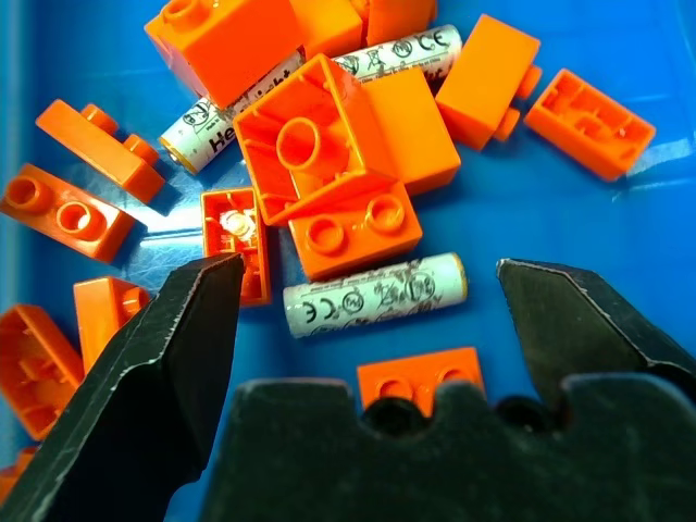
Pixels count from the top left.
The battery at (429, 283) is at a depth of 0.106 m.
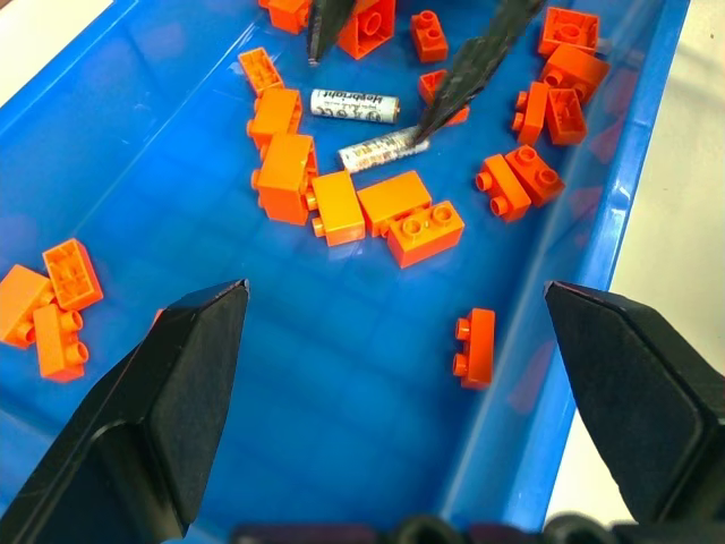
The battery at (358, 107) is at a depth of 0.231 m.
